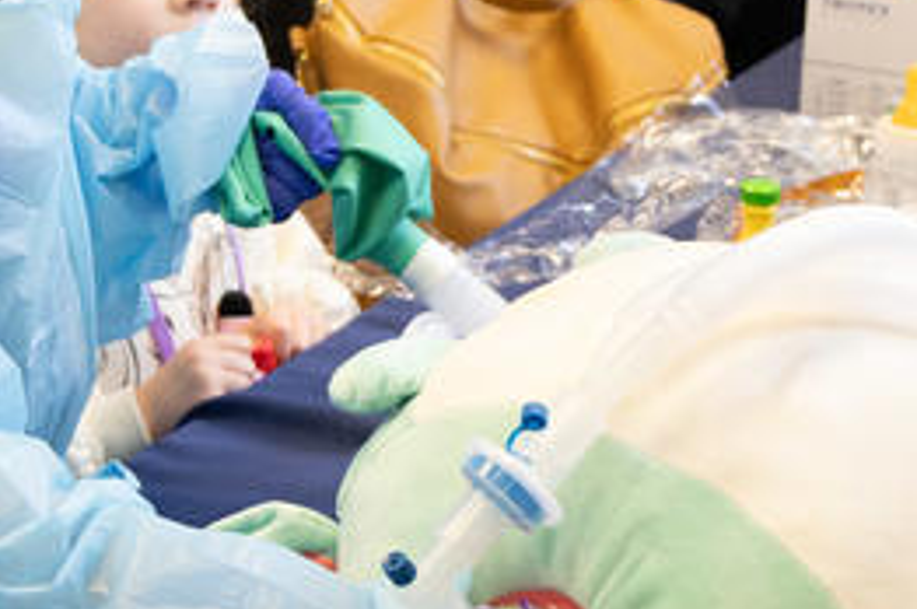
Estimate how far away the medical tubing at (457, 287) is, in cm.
157.0
